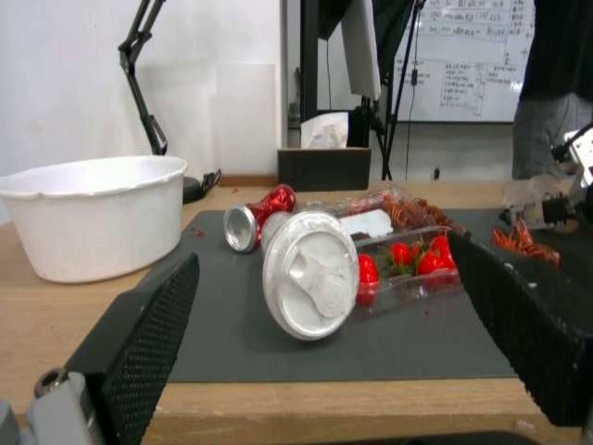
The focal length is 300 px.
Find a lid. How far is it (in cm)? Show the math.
Location: (311, 263)
Endpoints: (263, 275), (357, 275)
Apparent span = 357 − 263 = 94 px
Physical span ≈ 8.8 cm
Distance = focal length × physical span / apparent span = 300 × 8.8 / 94 = 28.1 cm
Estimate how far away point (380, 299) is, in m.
0.332
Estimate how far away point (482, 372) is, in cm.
25.7
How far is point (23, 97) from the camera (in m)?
0.819
